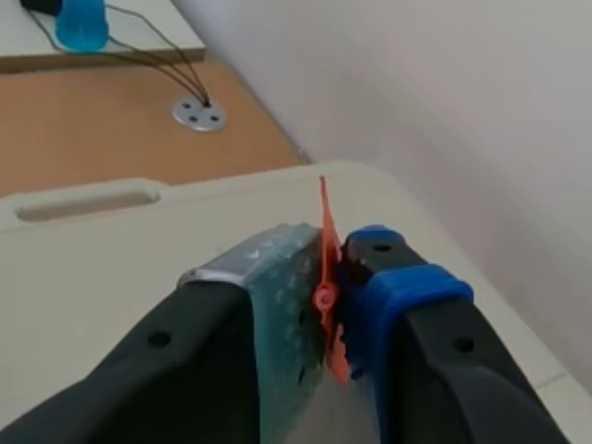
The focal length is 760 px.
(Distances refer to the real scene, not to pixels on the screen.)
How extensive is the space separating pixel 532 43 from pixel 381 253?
649 mm

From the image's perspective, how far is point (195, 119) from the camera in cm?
105.2

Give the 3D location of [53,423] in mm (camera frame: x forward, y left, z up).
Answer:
(76, 23, -19)

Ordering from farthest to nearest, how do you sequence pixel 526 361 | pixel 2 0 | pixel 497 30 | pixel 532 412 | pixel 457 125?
pixel 2 0
pixel 457 125
pixel 497 30
pixel 526 361
pixel 532 412

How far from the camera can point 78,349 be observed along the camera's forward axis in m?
0.483

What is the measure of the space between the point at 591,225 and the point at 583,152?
0.071 metres

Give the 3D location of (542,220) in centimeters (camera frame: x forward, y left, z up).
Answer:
(73.8, -24.7, 0.2)

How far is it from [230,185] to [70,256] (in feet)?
0.472

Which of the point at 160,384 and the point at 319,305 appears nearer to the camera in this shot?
the point at 160,384

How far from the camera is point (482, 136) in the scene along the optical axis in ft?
2.572

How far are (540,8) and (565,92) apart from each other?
0.082 m

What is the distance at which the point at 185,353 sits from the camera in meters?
0.090

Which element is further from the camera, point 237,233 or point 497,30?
point 497,30

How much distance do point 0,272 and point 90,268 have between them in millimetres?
54

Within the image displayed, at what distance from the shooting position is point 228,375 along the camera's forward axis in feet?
0.326

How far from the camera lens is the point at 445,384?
0.266 ft

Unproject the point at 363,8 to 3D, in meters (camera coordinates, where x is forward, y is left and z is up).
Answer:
(0.902, -0.081, 0.252)

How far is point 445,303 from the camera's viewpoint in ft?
0.331

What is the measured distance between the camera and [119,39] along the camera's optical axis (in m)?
1.129

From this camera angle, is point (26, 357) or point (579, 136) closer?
point (26, 357)

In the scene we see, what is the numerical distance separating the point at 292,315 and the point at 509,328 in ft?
1.633

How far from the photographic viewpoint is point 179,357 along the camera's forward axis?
0.291 feet

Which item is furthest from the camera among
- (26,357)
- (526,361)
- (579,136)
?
(579,136)
